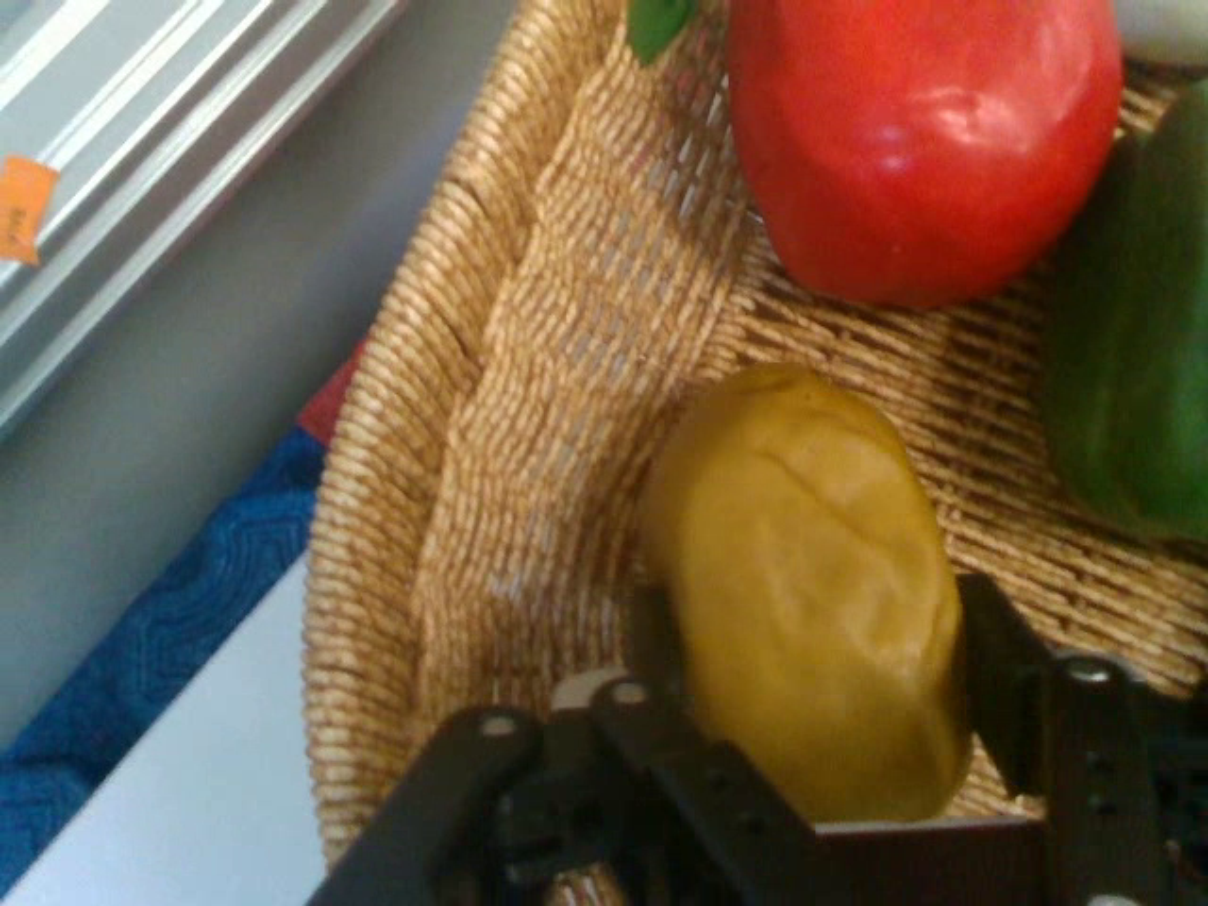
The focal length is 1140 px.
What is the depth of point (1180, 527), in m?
0.198
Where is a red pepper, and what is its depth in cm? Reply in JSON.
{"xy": [914, 133], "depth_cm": 19.2}
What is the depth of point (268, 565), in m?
0.477
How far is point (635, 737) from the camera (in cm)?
12.8
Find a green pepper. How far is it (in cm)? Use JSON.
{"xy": [1144, 359], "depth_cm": 19.2}
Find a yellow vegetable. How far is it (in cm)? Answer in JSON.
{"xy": [810, 586], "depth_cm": 16.7}
